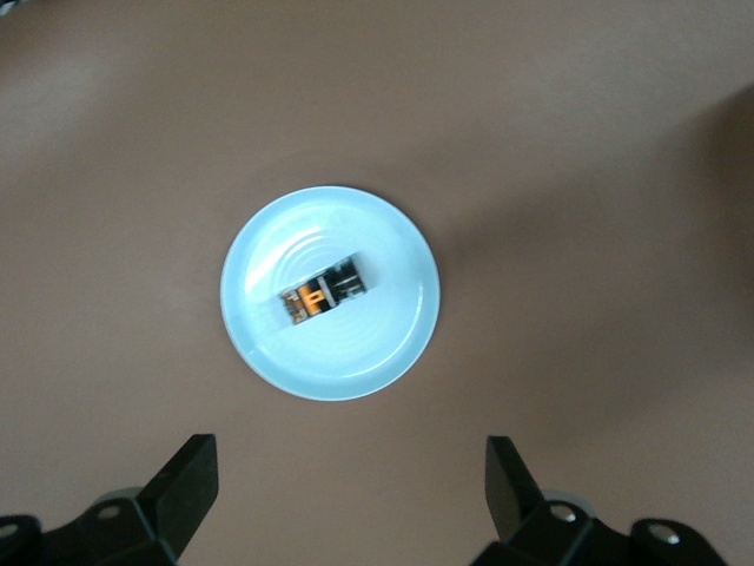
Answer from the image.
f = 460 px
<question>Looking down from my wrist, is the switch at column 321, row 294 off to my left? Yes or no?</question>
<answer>Yes.</answer>
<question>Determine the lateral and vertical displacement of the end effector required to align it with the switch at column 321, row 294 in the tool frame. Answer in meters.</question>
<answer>0.038 to the left and 0.039 up</answer>
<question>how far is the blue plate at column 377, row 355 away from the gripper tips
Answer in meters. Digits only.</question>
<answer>0.247</answer>
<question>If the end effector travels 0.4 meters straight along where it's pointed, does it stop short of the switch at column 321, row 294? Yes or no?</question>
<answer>No.</answer>
